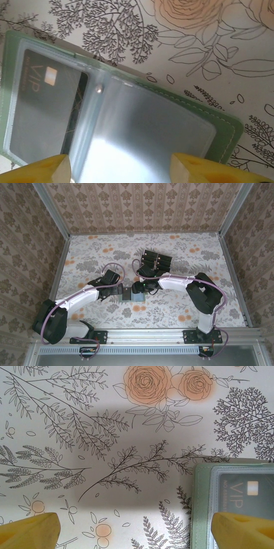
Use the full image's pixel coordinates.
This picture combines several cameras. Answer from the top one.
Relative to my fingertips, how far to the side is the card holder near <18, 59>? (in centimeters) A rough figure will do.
7 cm to the left
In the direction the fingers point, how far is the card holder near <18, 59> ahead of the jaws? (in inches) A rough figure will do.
3 in
